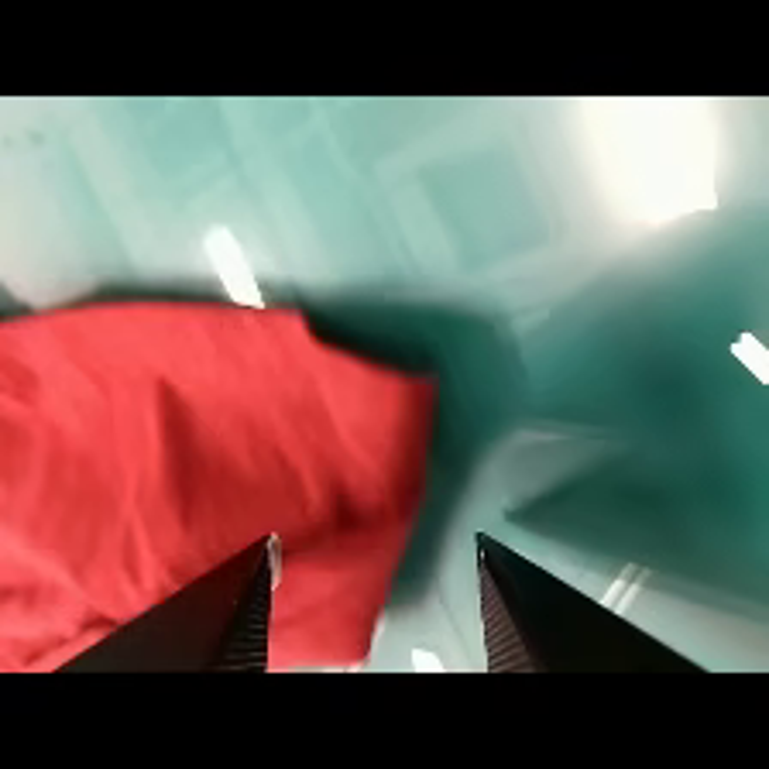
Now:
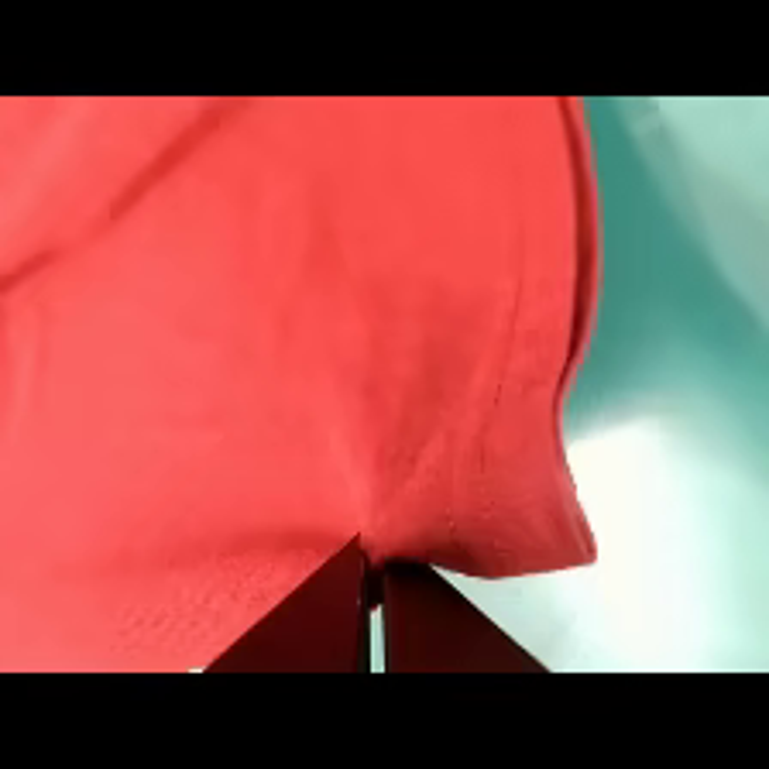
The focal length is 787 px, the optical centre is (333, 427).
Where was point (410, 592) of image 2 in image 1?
on the gripper
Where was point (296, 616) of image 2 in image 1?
on the gripper
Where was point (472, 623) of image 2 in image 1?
on the gripper
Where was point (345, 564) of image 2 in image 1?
on the gripper
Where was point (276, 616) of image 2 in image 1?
on the gripper
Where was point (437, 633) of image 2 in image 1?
on the gripper
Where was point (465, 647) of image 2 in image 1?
on the gripper
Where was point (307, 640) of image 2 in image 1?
on the gripper
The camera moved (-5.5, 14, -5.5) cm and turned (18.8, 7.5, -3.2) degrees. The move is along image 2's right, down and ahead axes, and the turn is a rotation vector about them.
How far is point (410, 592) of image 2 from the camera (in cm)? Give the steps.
Same point in image 1: it moves with the camera, so can't triangulate
Depth ≈ 15.7 cm
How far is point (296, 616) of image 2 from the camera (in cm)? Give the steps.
Same point in image 1: it moves with the camera, so can't triangulate
Depth ≈ 14.7 cm
